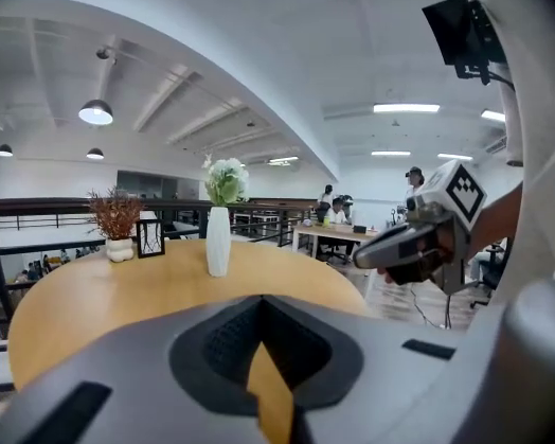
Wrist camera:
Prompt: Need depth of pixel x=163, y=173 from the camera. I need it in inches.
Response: Approximately 185.0 inches.

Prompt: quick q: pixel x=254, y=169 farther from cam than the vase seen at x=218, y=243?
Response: Yes.

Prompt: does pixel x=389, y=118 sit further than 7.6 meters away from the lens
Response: No.

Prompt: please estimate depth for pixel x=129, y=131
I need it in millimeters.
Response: Approximately 3376 millimeters.

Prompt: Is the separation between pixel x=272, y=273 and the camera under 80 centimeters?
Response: Yes.

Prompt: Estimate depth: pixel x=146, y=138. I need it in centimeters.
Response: Approximately 391.8 centimeters.

